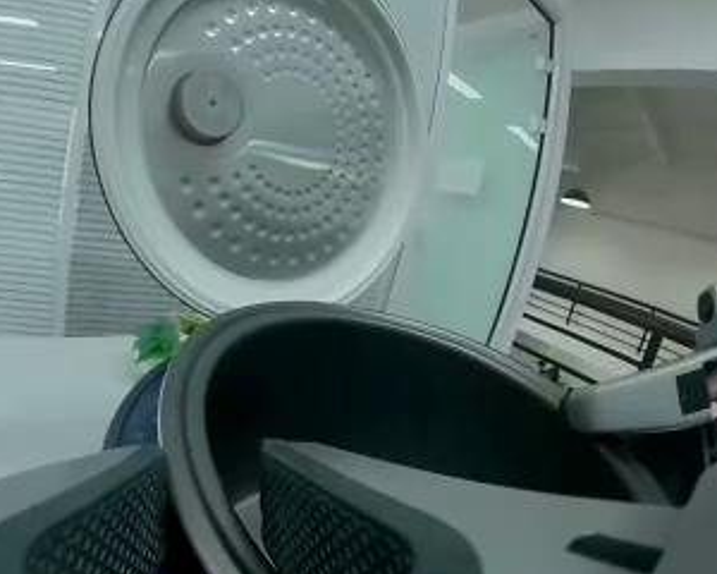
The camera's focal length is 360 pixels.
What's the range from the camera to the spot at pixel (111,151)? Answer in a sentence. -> Seen from the camera, the spot at pixel (111,151) lies at a depth of 140 millimetres.
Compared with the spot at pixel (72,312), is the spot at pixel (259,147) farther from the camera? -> No.
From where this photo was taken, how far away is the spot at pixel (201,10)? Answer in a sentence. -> The estimated depth of the spot at pixel (201,10) from the camera is 162 millimetres.
